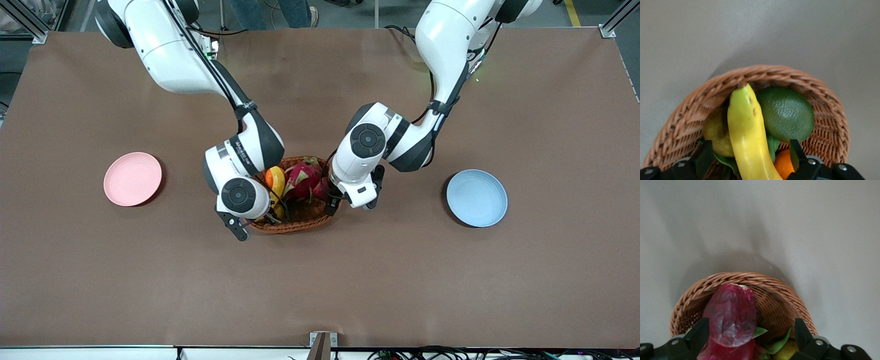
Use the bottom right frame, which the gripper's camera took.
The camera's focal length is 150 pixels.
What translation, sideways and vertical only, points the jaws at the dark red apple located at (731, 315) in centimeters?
Left 2.7 cm; up 0.4 cm.
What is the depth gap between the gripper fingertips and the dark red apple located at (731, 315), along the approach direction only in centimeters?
2.3 cm.
